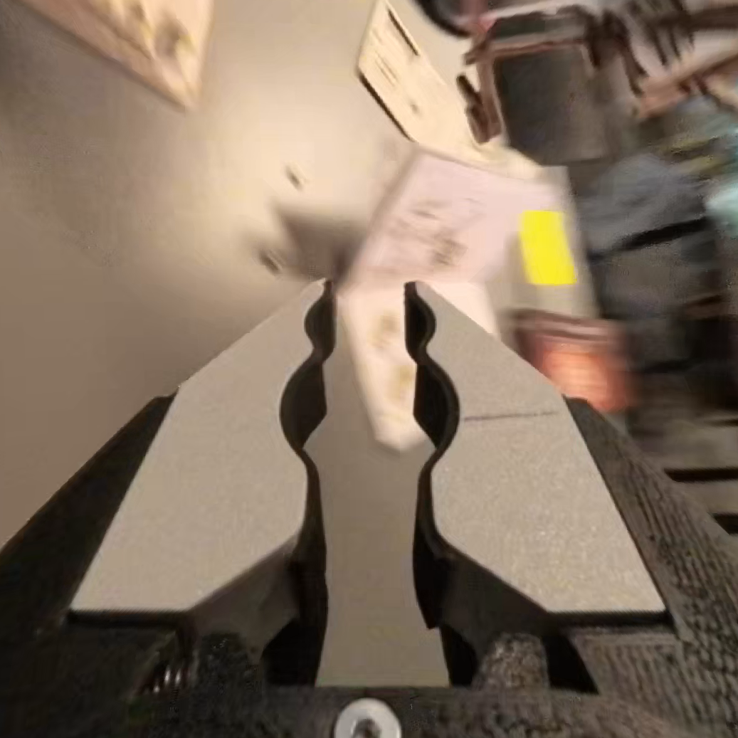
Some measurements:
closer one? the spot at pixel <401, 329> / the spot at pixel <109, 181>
It's the spot at pixel <109, 181>.
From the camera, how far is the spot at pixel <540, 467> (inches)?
Roughly 3.3 inches.
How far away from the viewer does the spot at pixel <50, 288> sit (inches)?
7.7 inches, roughly.
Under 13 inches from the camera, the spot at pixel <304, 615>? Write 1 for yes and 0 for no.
1
